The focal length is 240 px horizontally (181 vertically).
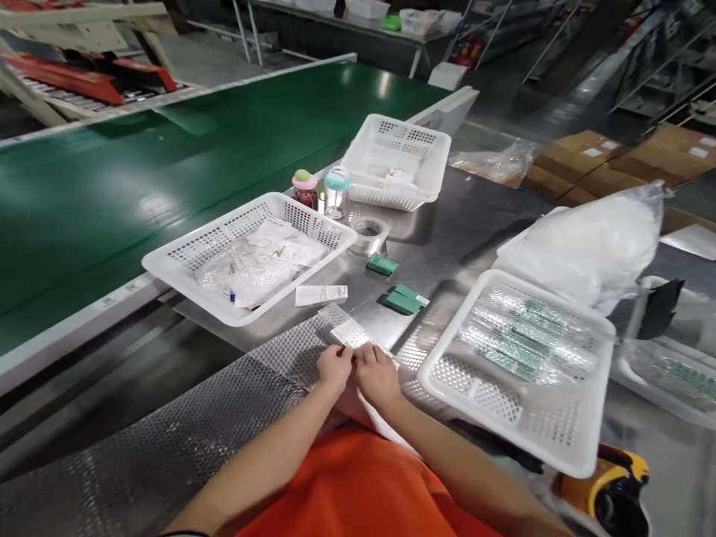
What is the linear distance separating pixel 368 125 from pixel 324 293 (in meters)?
0.762

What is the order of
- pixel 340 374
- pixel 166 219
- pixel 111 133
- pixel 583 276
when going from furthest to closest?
1. pixel 111 133
2. pixel 166 219
3. pixel 583 276
4. pixel 340 374

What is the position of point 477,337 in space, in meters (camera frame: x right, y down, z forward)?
(0.245, 0.188, 0.492)

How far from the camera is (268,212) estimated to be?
683mm

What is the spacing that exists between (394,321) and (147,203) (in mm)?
836

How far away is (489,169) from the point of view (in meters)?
1.471

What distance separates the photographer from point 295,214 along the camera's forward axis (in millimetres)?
688

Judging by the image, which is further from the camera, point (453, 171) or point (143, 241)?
point (453, 171)

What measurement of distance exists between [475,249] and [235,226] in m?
0.745

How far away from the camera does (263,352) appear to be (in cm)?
52.1

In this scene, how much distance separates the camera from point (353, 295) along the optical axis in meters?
0.655

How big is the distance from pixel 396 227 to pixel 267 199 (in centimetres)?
48.6

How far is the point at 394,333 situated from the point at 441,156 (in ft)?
2.494

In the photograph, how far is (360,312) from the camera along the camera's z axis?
2.068 ft

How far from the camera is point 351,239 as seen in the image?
0.600 m

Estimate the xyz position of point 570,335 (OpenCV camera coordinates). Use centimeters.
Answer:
(46.4, 19.6, 52.9)

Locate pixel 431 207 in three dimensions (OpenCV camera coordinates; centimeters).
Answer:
(27.8, -30.9, 91.2)

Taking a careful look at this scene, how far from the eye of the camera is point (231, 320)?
1.527ft

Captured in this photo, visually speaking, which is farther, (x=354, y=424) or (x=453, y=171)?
(x=453, y=171)

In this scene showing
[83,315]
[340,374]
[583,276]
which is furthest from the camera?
[583,276]

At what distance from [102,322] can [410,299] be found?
0.701 meters

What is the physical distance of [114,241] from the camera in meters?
0.615

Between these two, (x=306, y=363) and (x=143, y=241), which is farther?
(x=143, y=241)
